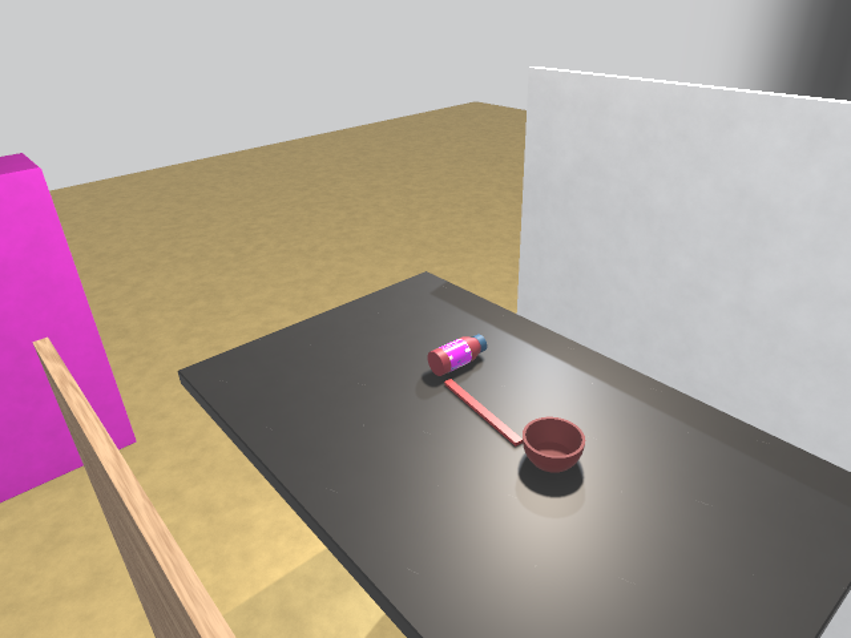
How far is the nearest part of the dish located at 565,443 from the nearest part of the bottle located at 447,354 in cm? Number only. 19
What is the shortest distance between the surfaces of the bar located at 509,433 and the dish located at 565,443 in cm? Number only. 1
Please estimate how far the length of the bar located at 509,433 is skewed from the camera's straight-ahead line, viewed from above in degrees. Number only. 31
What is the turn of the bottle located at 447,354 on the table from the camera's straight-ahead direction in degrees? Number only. 54
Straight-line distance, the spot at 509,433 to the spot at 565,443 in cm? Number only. 8
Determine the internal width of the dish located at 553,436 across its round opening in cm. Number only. 7
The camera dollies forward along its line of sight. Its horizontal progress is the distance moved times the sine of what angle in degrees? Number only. 60
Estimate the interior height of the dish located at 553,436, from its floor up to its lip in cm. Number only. 3
